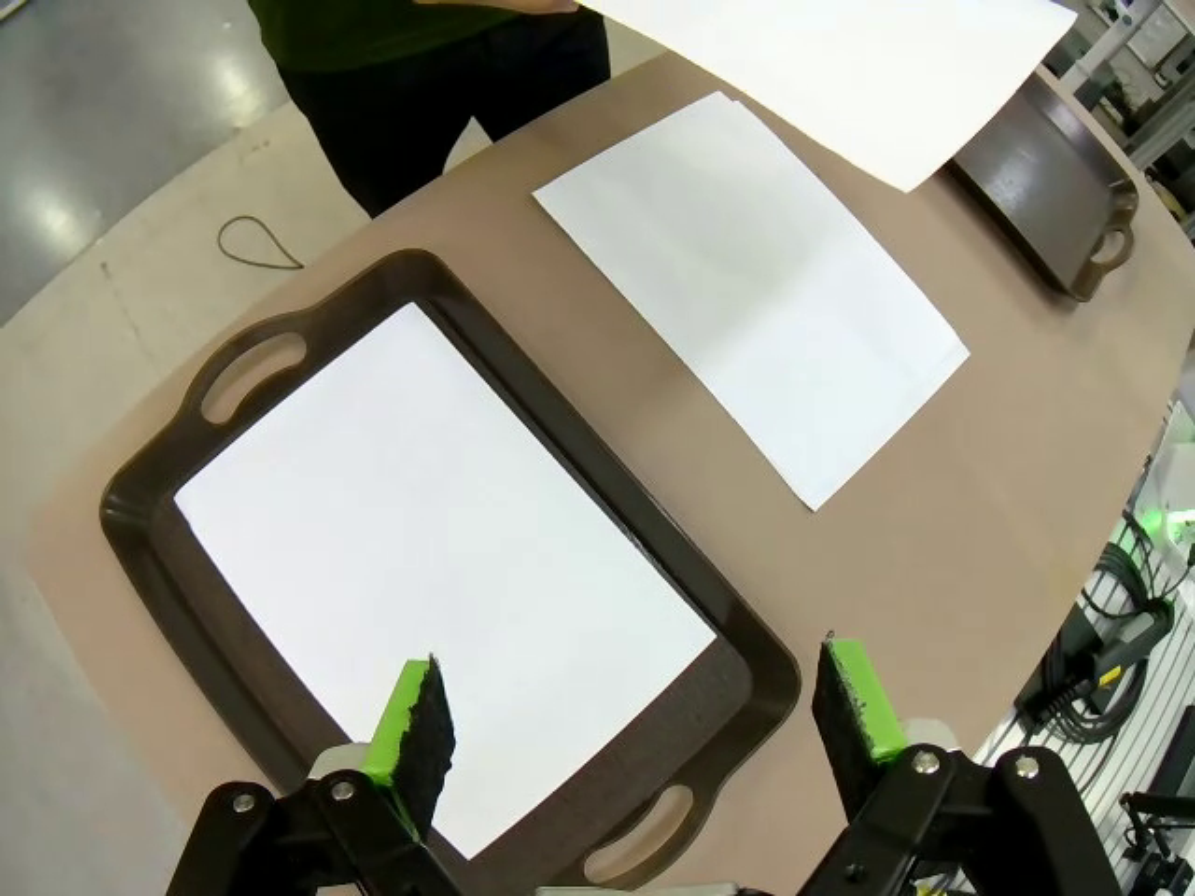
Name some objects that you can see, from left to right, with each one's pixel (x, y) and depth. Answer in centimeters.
- brown tray: [745, 684], 41.0 cm
- brown tray: [1067, 204], 56.4 cm
- black cable: [1070, 723], 57.8 cm

